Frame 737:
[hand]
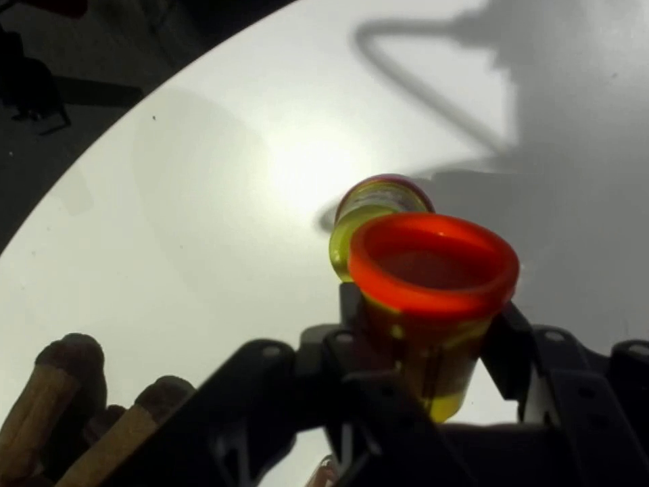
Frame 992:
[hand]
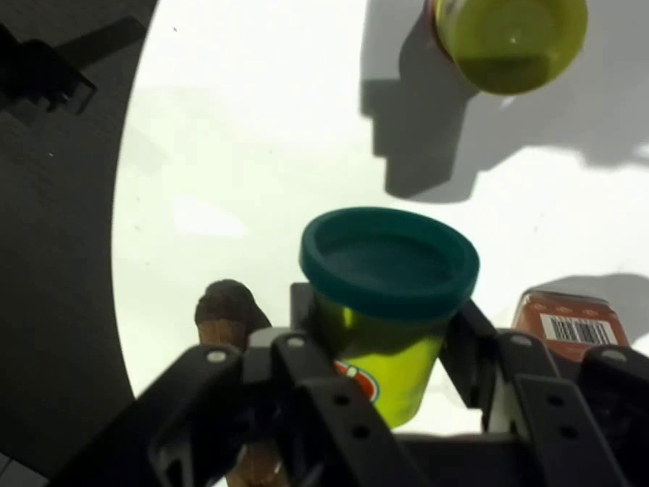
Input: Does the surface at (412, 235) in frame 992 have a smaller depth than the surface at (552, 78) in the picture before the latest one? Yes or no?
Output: yes
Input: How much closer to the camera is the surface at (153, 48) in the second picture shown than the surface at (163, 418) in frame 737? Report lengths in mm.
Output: 37 mm
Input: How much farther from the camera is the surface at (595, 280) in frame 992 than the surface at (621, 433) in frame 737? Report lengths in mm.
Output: 188 mm
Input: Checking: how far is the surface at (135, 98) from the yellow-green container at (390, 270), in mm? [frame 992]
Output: 168 mm
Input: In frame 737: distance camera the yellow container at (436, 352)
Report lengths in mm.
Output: 144 mm
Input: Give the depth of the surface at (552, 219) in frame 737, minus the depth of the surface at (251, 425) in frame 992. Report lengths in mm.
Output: 118 mm
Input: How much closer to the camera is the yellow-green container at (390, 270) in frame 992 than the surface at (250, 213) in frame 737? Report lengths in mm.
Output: 106 mm
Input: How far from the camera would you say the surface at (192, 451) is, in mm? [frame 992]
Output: 100 mm
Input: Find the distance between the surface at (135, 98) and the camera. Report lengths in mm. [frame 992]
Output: 257 mm
